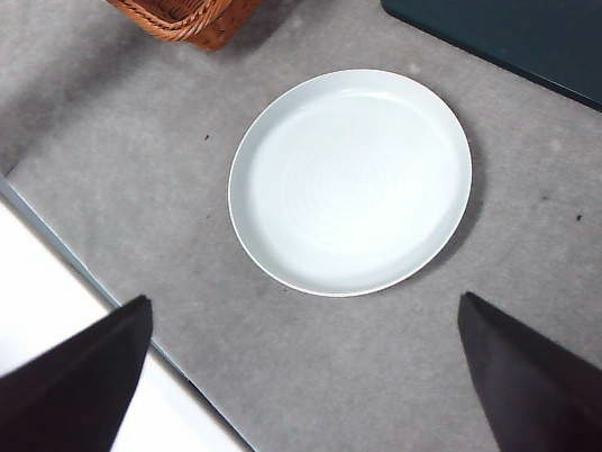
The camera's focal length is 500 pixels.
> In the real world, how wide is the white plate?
roughly 184 mm
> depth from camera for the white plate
roughly 393 mm
